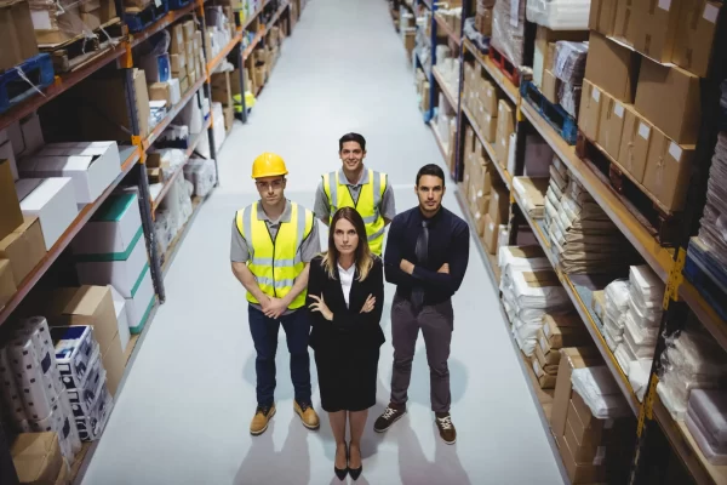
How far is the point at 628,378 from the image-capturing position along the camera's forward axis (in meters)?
2.69

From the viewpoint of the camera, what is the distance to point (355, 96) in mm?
10812

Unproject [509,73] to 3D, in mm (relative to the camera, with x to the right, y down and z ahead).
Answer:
(1151, -1333, 4980)

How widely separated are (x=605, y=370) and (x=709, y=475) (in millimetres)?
1119

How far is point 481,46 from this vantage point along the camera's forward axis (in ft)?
18.5

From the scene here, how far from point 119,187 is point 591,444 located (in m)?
3.57

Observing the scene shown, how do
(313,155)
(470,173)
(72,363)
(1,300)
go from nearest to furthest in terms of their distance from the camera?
(1,300) → (72,363) → (470,173) → (313,155)

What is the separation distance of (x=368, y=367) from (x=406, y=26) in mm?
11997

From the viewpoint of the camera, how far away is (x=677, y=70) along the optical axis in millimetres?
2225

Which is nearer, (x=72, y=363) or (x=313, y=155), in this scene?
(x=72, y=363)

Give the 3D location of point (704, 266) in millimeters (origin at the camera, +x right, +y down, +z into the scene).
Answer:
(1105, 77, 2047)

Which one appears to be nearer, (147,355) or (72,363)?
(72,363)

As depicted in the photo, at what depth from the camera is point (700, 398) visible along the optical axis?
7.14 feet

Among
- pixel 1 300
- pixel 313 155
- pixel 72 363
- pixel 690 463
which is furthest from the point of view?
pixel 313 155

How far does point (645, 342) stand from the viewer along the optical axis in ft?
8.64

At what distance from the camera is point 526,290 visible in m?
4.04

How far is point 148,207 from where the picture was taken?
15.3 feet

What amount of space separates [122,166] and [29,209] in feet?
3.87

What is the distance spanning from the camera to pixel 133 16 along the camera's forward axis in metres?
4.33

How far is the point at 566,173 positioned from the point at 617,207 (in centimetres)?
96

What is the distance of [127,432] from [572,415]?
8.22ft

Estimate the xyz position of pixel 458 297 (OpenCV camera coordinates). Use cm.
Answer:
(76, 44, 505)
